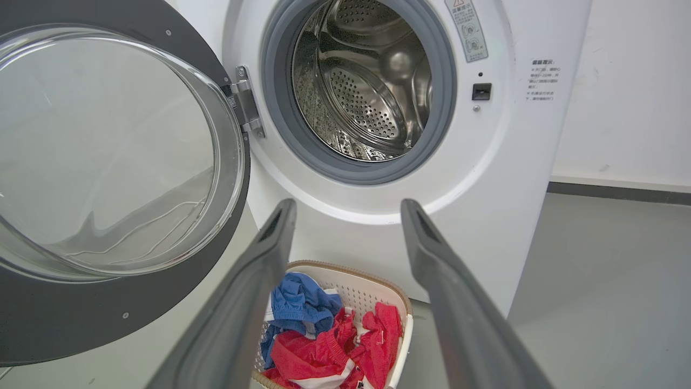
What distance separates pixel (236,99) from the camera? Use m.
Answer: Maybe 0.498 meters.
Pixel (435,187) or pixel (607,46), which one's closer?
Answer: Pretty sure it's pixel (435,187).
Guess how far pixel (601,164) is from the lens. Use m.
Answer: The depth is 0.807 meters.
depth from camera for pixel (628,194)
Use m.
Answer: About 0.812 meters from the camera.
